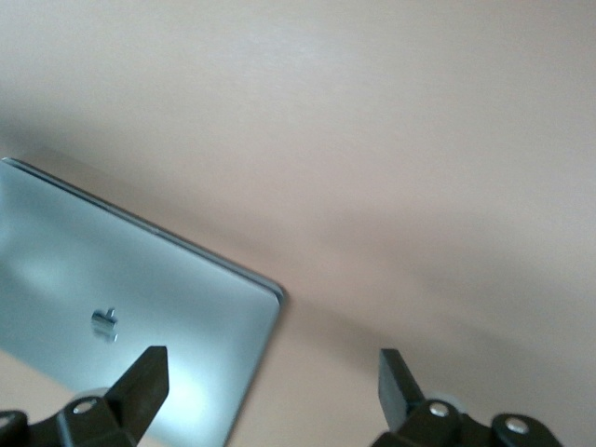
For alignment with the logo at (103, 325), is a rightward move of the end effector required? No
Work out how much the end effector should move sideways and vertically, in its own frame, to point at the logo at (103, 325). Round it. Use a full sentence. The gripper should go 0.18 metres to the left and 0.06 metres down.
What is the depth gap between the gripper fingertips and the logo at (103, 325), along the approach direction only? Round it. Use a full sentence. The axial distance from the jaws to the logo at (103, 325) is 0.18 metres.
